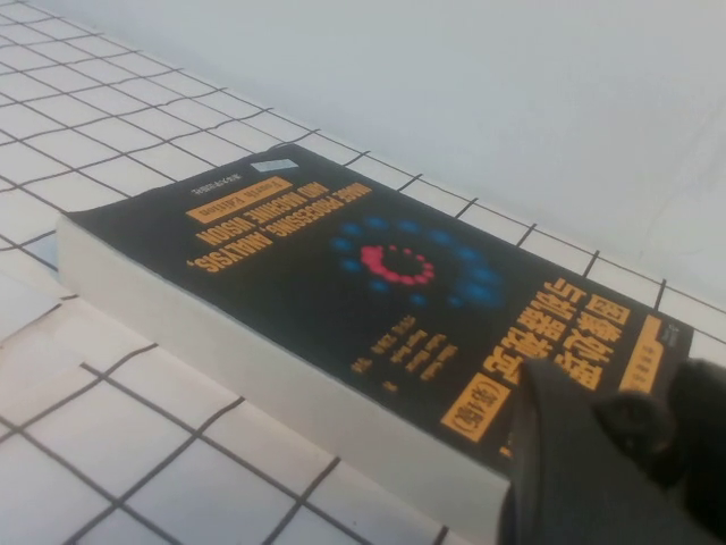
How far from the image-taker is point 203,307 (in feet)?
0.93

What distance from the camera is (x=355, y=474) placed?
0.881 feet

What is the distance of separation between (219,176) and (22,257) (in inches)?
4.33

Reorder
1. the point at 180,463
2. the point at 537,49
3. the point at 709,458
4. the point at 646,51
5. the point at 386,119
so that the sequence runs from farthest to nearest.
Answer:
the point at 386,119, the point at 537,49, the point at 646,51, the point at 180,463, the point at 709,458

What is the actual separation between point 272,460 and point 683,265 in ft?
1.14

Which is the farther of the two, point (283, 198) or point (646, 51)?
point (646, 51)

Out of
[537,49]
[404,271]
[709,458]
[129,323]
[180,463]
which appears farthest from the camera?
[537,49]

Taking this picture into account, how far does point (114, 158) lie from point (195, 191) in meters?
0.12

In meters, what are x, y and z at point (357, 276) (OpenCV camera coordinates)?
(0.002, -0.002, 0.327)

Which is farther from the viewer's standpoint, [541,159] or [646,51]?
[541,159]

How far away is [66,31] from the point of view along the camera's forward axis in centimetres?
65.5

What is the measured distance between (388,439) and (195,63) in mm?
481

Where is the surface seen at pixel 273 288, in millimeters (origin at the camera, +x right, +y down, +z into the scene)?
(-35, 4, 302)

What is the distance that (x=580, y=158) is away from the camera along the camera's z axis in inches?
19.23

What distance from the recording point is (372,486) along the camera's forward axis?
0.871ft

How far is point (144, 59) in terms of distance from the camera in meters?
0.63

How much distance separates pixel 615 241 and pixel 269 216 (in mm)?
271

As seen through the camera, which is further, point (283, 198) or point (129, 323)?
point (283, 198)

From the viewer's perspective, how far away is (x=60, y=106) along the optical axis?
1.657ft

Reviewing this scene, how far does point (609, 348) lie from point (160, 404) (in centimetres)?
20.5

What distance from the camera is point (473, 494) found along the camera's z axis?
0.24 metres

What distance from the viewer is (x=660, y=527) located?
0.07 metres

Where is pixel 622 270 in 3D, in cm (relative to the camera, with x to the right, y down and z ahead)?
(18.8, -0.7, 48.4)
